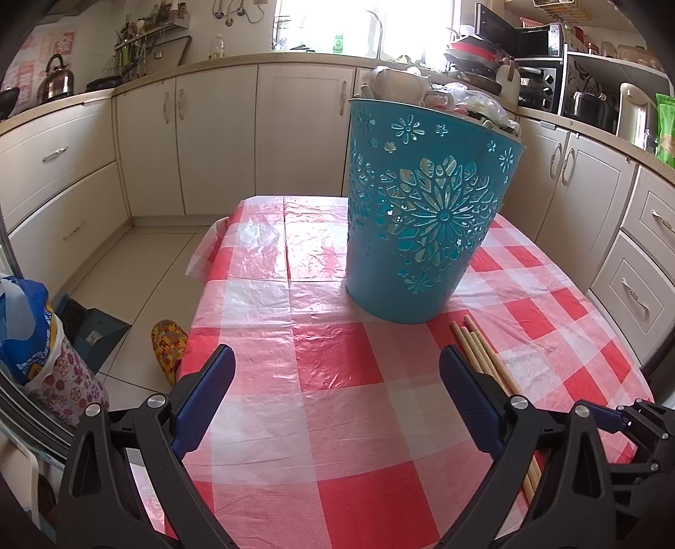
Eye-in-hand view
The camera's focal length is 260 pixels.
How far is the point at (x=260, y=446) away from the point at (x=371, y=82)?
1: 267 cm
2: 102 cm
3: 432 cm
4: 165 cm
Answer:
2
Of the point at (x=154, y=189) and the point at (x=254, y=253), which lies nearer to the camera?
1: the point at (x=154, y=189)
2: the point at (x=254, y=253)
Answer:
2
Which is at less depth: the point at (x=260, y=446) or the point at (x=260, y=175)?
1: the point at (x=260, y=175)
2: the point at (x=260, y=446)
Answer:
2
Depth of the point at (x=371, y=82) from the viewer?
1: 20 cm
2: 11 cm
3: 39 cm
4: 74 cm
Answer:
4
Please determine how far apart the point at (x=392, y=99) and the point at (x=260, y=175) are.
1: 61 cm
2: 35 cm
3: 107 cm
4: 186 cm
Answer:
1
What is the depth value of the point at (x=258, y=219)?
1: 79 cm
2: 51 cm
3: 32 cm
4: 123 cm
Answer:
3
